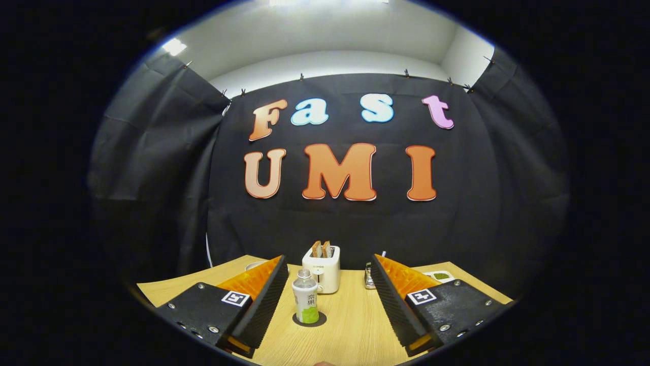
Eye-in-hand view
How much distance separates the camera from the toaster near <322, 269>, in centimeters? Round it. 45 cm
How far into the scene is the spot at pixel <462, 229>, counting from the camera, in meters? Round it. 0.59 m
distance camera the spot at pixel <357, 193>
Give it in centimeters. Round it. 71 cm
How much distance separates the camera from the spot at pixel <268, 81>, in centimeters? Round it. 111 cm
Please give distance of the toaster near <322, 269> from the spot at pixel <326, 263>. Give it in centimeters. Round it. 3 cm
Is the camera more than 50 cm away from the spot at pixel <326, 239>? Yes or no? yes
